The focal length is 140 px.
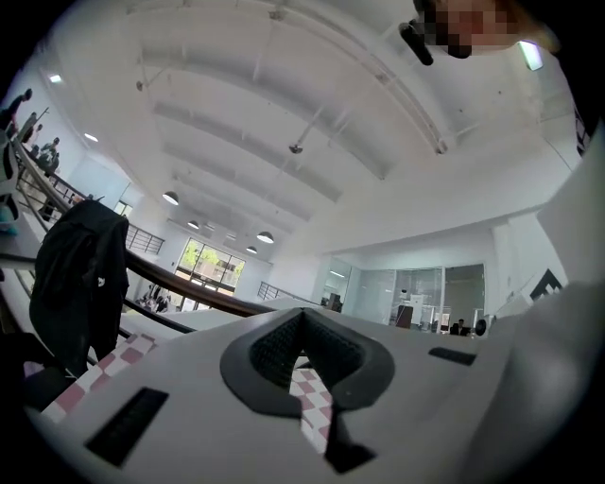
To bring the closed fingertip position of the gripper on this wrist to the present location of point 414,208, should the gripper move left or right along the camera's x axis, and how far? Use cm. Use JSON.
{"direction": "right", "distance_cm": 153.0}

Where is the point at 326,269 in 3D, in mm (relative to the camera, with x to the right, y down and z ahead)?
(644, 783, 3665)

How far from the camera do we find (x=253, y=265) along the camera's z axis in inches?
240.10

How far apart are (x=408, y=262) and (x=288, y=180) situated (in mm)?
3552

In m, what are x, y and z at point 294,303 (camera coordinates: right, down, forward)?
(-0.121, 1.017, 2.153)

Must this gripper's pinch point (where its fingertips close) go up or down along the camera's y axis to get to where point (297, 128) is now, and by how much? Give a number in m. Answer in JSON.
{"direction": "up", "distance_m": 2.064}

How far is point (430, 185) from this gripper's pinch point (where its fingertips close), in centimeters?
235.8

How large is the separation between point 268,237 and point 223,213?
2696mm

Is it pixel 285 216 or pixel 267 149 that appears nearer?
pixel 267 149

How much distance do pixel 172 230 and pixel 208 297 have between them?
22.873 feet

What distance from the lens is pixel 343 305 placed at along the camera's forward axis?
3881mm

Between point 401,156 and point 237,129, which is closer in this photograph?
point 401,156

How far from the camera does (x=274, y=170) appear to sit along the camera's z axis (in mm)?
3271

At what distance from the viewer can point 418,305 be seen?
2573 millimetres

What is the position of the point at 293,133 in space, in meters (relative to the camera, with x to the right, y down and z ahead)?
(-0.160, -1.998, 2.312)

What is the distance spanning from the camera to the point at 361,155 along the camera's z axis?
7.172ft

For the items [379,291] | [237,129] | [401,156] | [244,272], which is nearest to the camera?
[401,156]

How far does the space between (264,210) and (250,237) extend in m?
2.045

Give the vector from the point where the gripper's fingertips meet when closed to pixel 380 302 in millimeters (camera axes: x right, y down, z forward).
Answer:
(2093, 1636, 3256)

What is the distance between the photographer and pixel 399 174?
2067mm

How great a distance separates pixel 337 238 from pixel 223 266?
5.060 m

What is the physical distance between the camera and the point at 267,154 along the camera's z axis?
292.0cm

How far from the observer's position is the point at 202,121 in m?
2.290

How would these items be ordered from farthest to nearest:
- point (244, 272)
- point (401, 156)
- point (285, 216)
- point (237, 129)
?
point (244, 272), point (285, 216), point (237, 129), point (401, 156)

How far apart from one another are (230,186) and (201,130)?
1.822 meters

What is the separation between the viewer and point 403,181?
6.400ft

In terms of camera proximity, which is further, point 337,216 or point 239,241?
point 239,241
